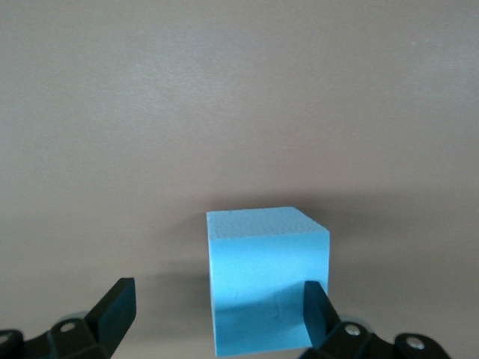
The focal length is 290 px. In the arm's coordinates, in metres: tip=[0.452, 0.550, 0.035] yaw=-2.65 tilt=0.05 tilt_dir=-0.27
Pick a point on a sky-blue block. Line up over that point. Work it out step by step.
Sky-blue block: at (266, 250)
Where the gripper would land: (222, 286)
Error right in the picture ≈ 0.024 m
Error up in the picture ≈ 0.028 m
Picture right, in the arm's axes = (cos(yaw), sin(yaw)) = (cos(-2.65), sin(-2.65)) = (-0.882, -0.472)
Picture up, in the arm's axes = (-sin(yaw), cos(yaw)) = (0.472, -0.882)
Move = error right × picture right + error up × picture up = 0.024 × (-0.882, -0.472) + 0.028 × (0.472, -0.882) = (-0.008, -0.036) m
New position = tip + move = (0.452, 0.550) + (-0.008, -0.036) = (0.444, 0.514) m
Length of the move = √((-0.008)² + (-0.036)²) = 0.037 m
Lined up before moving (within 0.02 m)? 0.037 ≥ 0.02, so no
